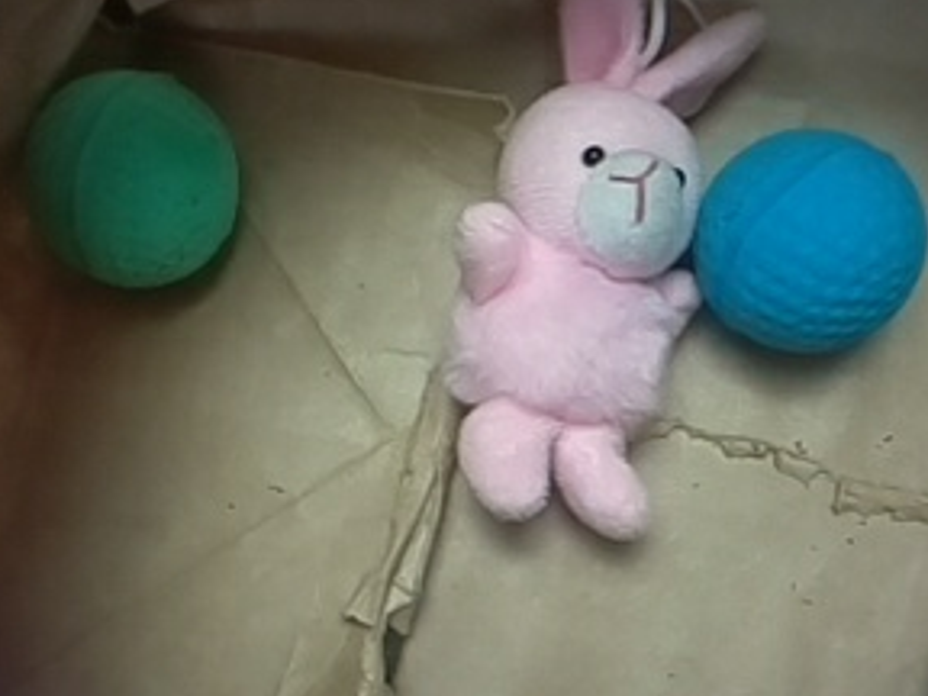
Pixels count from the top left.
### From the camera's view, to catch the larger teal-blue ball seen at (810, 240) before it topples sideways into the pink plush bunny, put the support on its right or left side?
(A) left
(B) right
A

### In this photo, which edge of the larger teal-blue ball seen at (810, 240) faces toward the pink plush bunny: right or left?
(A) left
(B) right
A

